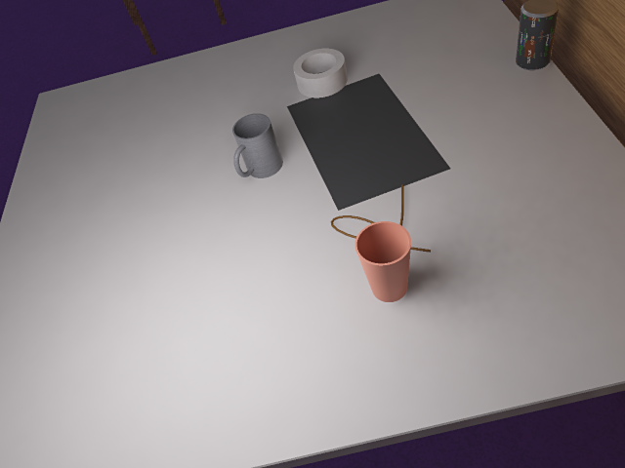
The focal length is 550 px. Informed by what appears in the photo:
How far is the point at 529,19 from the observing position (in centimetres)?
101.8

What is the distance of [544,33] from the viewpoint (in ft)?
3.38

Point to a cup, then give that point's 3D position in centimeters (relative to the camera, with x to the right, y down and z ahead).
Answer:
(385, 250), at (10.8, 2.4, 81.4)

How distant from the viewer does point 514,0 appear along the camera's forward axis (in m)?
1.38

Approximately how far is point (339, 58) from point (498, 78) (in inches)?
13.02

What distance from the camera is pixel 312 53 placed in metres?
1.20

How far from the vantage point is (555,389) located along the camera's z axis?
2.274 feet

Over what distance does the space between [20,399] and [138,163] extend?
51.8cm

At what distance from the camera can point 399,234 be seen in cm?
77.6

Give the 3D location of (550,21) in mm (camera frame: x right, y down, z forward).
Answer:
(442, -395, 1015)

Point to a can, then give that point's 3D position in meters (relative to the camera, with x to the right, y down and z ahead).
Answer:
(536,33), at (0.424, -0.379, 1.032)

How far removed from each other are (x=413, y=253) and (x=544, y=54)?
20.51 inches

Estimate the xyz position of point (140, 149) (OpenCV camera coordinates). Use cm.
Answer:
(-37.3, -18.3, 118.2)

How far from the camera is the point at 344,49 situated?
1277mm

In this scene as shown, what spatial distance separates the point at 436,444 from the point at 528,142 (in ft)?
2.39

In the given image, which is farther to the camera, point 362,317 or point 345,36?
point 345,36

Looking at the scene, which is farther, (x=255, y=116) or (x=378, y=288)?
(x=255, y=116)

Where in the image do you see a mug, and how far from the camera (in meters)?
[256, 148], 0.991 meters

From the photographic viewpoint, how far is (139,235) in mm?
1014

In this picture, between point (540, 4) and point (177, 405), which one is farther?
point (540, 4)
